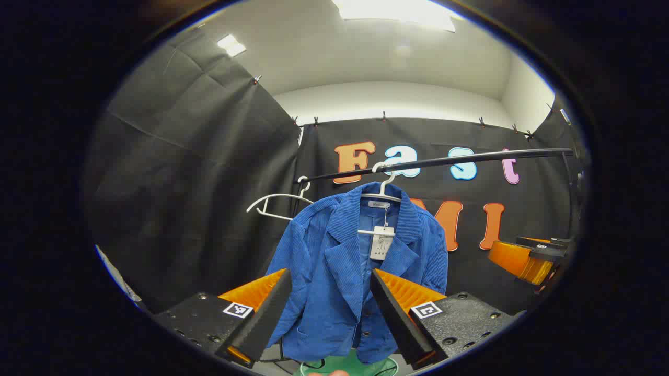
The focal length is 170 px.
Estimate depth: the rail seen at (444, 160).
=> 284 millimetres
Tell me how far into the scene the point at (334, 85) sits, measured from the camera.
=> 2042 millimetres
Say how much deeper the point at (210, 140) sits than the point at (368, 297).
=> 261 millimetres
